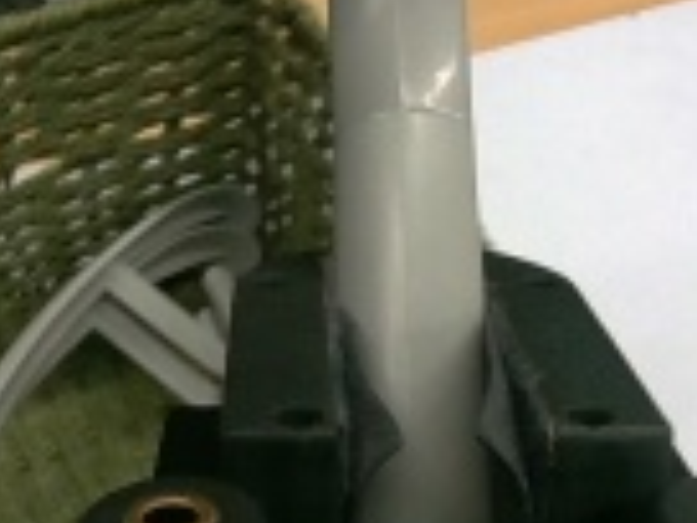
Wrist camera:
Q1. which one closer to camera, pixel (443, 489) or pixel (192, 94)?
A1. Pixel (443, 489)

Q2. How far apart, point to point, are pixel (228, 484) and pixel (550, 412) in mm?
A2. About 26 millimetres

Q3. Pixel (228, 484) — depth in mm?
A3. About 84 millimetres

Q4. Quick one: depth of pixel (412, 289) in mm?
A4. About 105 millimetres

